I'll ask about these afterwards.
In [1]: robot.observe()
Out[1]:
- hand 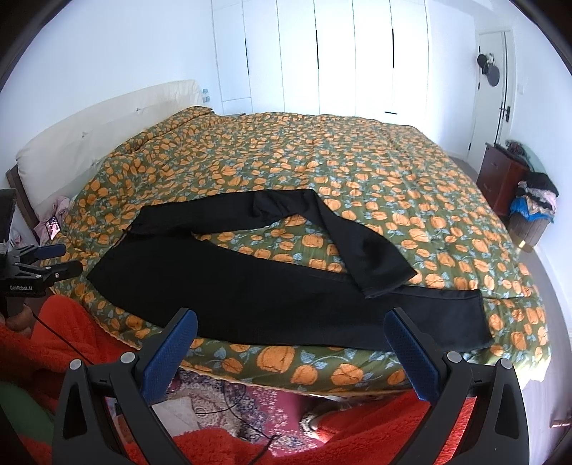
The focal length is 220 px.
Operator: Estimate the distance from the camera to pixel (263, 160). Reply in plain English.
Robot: From the lens, pixel (263, 160) is about 40.4 inches away.
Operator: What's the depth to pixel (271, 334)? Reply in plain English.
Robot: The z-distance from the camera to pixel (271, 334) is 13.9 inches.
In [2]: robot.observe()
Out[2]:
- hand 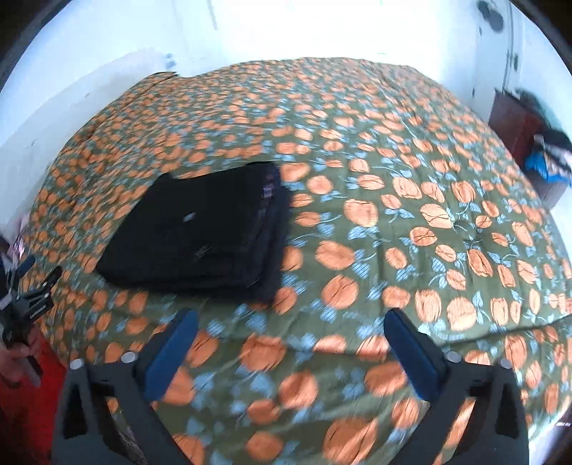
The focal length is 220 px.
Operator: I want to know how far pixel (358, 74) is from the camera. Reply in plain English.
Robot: The depth of pixel (358, 74) is 29.1 inches.
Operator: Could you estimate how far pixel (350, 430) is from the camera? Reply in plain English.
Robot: The distance from the camera to pixel (350, 430) comes out to 5.9 inches.
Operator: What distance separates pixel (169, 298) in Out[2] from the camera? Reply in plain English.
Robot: The distance from the camera to pixel (169, 298) in Out[2] comes out to 10.1 inches.
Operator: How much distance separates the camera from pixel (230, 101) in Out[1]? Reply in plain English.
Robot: Pixel (230, 101) in Out[1] appears at a camera distance of 96.1 inches.
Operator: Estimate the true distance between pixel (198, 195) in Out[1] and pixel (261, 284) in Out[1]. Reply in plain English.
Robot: Taking depth into account, pixel (198, 195) in Out[1] and pixel (261, 284) in Out[1] are 21.4 inches apart.
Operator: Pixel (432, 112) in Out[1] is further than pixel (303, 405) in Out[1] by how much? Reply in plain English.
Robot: The depth of pixel (432, 112) in Out[1] minus the depth of pixel (303, 405) in Out[1] comes out to 61.2 inches.
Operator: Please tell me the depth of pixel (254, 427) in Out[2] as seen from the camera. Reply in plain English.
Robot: Looking through the camera, pixel (254, 427) in Out[2] is about 6.4 inches away.
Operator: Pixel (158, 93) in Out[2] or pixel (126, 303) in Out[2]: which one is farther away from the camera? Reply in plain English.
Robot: Between pixel (158, 93) in Out[2] and pixel (126, 303) in Out[2], the object deeper in the scene is pixel (158, 93) in Out[2].
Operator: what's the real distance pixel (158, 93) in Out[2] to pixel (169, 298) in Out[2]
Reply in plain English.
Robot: Pixel (169, 298) in Out[2] lies at a distance from pixel (158, 93) in Out[2] of about 51.5 inches.
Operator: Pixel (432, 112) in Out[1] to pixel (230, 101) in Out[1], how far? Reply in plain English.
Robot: The Euclidean distance from pixel (432, 112) in Out[1] to pixel (230, 101) in Out[1] measures 113.8 inches.
